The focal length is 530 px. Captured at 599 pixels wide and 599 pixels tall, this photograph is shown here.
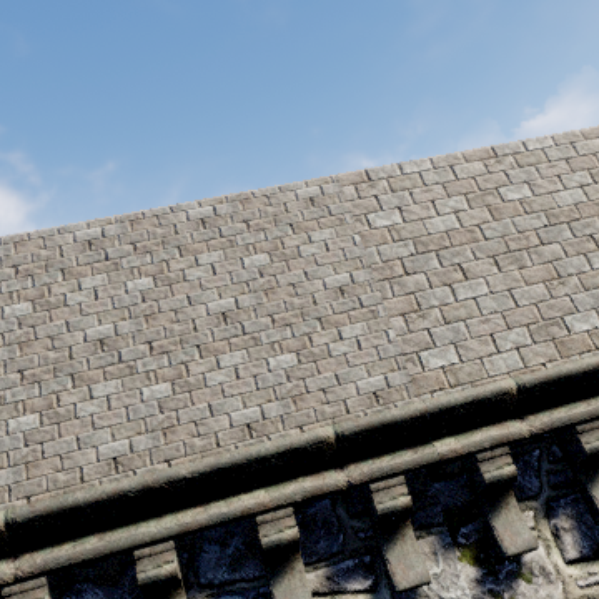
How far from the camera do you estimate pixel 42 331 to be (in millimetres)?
4763

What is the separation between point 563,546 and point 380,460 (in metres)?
1.86

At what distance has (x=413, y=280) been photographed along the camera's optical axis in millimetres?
5380

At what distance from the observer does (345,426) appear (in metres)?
4.79

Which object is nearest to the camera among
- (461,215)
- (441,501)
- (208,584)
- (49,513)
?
(49,513)

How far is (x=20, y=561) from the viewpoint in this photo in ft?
14.1

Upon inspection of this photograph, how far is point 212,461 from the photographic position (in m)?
4.56

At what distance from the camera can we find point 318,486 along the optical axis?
15.5ft

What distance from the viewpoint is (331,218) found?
18.0 ft

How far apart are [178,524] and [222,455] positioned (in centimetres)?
62

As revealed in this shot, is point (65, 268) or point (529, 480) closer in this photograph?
point (65, 268)

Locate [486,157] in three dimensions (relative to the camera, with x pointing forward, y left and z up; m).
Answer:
(5.99, -2.09, 1.62)

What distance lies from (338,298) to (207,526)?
2.27m

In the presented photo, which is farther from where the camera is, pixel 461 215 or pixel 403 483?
pixel 461 215

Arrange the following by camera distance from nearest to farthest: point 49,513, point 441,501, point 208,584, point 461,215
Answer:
1. point 49,513
2. point 208,584
3. point 441,501
4. point 461,215

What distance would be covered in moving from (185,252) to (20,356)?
1.75m

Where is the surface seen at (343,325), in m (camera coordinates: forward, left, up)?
(5.14, -0.40, -0.22)

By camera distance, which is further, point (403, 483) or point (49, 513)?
point (403, 483)

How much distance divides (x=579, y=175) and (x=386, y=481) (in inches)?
156

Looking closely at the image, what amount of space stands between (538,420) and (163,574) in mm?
3476

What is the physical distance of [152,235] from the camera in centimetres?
520

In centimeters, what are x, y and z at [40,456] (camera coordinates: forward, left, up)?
(444, 215, -128)

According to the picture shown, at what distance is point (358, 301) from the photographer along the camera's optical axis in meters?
5.23
